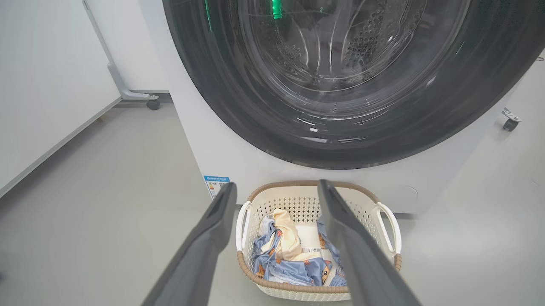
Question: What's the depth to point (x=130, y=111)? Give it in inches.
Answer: Approximately 42.1 in.

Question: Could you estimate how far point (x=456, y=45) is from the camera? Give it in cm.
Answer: 26.2 cm, roughly.

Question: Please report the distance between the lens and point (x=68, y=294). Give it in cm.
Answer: That's 43.9 cm.

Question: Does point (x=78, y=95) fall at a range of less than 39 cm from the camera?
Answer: nope

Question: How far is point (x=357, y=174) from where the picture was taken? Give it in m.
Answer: Approximately 0.460 m.

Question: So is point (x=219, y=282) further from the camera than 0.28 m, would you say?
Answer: yep

